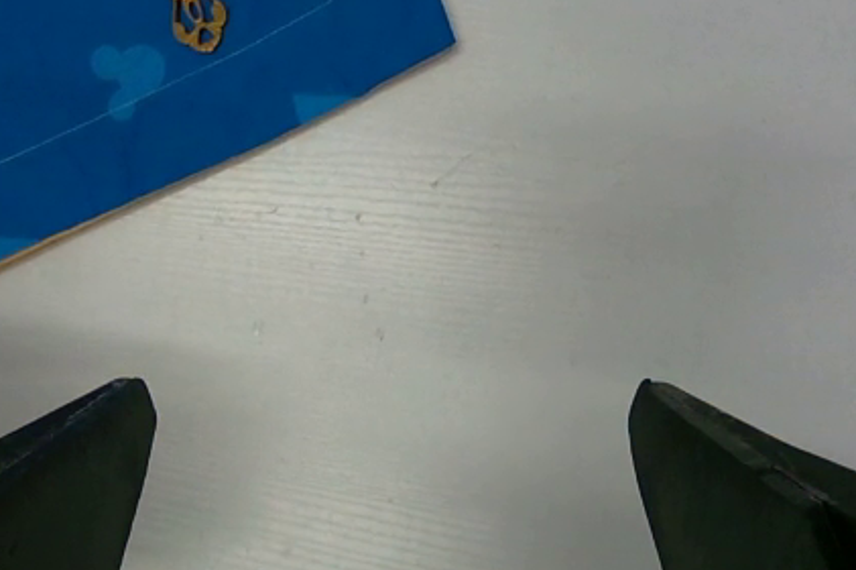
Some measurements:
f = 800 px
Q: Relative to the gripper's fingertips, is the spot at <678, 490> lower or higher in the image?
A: lower
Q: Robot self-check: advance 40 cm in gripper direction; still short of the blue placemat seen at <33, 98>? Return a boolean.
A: false
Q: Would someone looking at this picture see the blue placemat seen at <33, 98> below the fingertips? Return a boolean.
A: false
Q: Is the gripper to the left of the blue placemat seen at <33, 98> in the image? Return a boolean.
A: false
